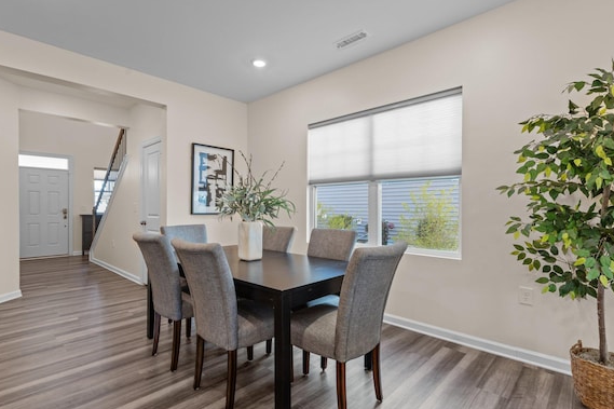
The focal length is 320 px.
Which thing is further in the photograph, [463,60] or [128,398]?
[463,60]

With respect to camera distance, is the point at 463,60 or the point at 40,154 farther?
the point at 40,154

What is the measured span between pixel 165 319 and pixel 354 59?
3339 mm

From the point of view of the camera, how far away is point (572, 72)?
2.26 metres

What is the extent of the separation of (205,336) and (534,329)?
232 cm

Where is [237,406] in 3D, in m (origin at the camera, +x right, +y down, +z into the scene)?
(-0.40, 1.17, 1.82)

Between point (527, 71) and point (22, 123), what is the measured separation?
8167mm

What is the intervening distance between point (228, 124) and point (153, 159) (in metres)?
1.18

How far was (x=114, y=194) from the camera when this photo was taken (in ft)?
18.2

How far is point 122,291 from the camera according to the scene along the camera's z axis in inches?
165

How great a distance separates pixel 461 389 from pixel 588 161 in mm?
1497

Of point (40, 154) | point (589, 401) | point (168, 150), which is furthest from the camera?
point (40, 154)

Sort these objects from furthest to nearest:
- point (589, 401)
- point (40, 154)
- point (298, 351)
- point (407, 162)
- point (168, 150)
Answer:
point (40, 154) > point (168, 150) > point (407, 162) > point (298, 351) > point (589, 401)

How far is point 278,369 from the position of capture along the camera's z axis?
1605 mm

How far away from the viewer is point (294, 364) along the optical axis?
234cm

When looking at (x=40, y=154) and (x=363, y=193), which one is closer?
(x=363, y=193)

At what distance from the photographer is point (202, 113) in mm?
4236

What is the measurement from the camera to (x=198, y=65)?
3.45 meters

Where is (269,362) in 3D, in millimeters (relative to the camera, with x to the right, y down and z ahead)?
(-286, 1183, 2377)

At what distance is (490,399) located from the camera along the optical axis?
1.92m

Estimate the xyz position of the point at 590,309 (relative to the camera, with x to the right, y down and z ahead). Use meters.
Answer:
(1.88, 0.70, 2.17)

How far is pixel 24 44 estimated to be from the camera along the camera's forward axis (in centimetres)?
284

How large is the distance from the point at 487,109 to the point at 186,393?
2960 mm
